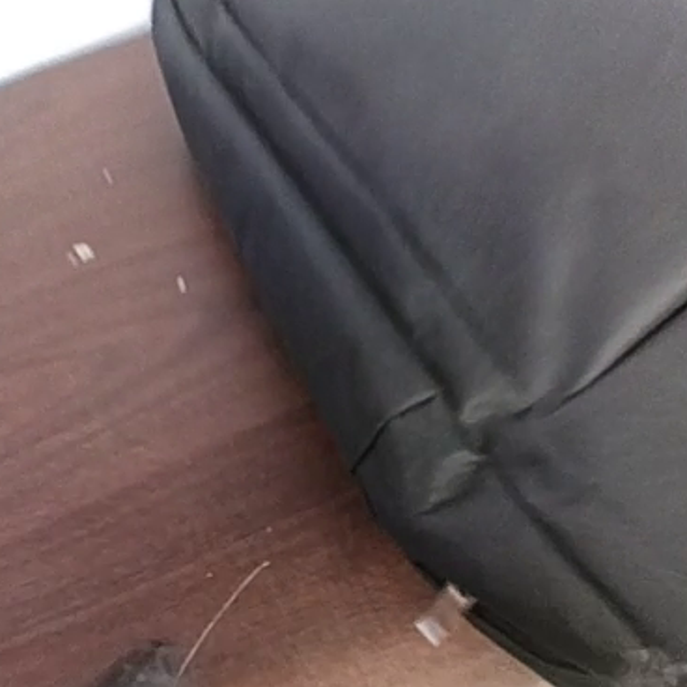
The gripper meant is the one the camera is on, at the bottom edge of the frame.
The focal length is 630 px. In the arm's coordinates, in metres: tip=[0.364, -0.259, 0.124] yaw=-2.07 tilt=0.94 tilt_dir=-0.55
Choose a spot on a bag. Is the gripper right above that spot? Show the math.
Bag: pixel (646, 379)
Where the gripper would land: (378, 682)
Error right in the image ≈ 0.059 m
Error up in the image ≈ 0.066 m
Image right, in the arm's axes = (cos(yaw), sin(yaw)) = (cos(-2.07), sin(-2.07)) = (-0.479, -0.878)
Image up, in the arm's axes = (-sin(yaw), cos(yaw)) = (0.878, -0.479)
Move = error right × image right + error up × image up = 0.059 × (-0.479, -0.878) + 0.066 × (0.878, -0.479) = (0.030, -0.083) m
Target = tip + move = (0.364, -0.259) + (0.030, -0.083) = (0.394, -0.342) m
Distance to move = √(0.030² + (-0.083)²) = 0.088 m
Lined up (within 0.02 m)? 0.088 ≥ 0.02, so no
